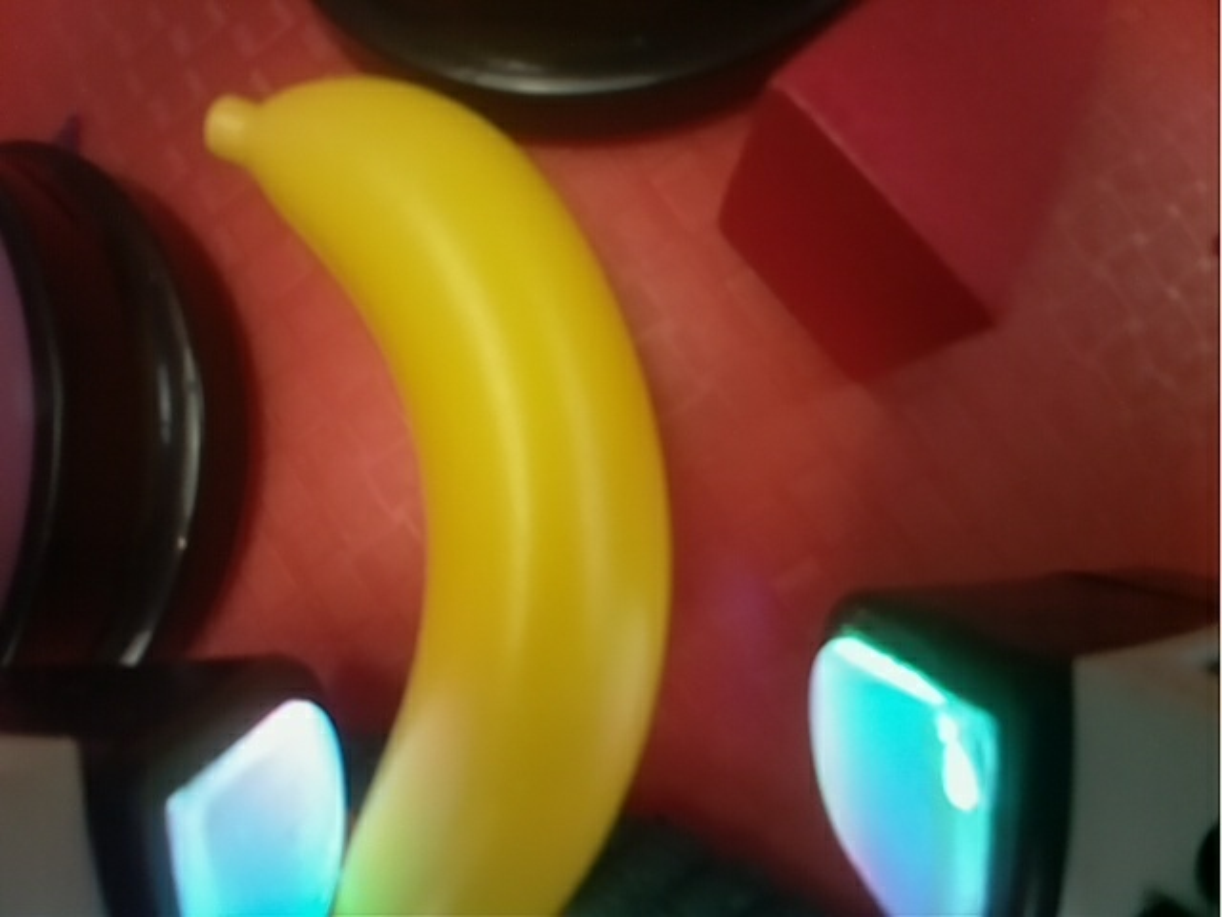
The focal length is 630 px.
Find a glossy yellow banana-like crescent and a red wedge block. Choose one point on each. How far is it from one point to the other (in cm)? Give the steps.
Glossy yellow banana-like crescent: at (516, 480), depth ≈ 5.5 cm
Red wedge block: at (867, 232), depth ≈ 5.3 cm
Gap in the image plane ≈ 3.7 cm
Depth gap = 5.5 - 5.3 = 0.2 cm
Straight-line distance = √(gap in the image plane² + depth gap²) = √(3.7² + 0.2²) = 3.7 cm
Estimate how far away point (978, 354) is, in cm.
7.5
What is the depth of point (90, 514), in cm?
6.2
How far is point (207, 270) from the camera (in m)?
0.083
